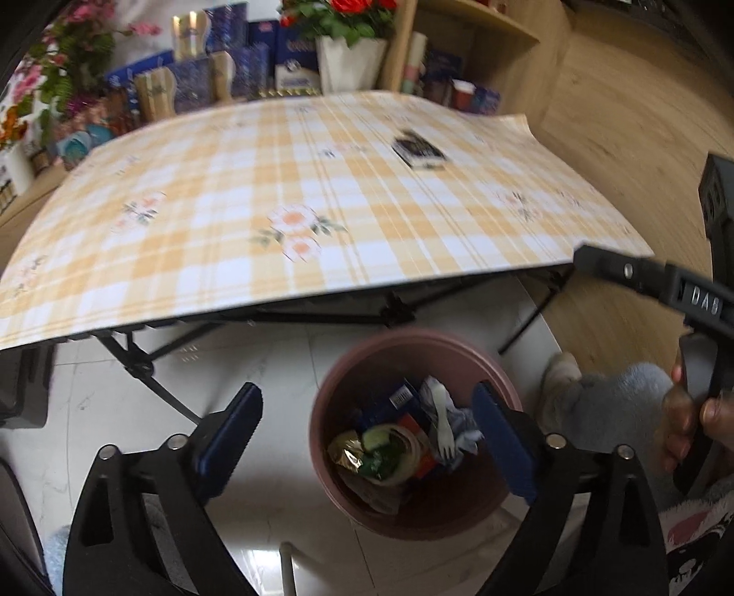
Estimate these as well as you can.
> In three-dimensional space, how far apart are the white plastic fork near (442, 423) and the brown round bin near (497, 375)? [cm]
About 10.3 centimetres
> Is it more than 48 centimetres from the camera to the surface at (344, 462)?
No
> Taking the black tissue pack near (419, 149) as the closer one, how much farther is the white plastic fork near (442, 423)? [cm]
About 4.9 centimetres
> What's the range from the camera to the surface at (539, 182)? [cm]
About 38.4 centimetres
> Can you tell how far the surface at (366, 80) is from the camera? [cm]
About 54.0 centimetres
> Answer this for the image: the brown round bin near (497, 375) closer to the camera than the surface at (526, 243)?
No
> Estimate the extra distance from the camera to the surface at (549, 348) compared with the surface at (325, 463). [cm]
About 53.8 centimetres
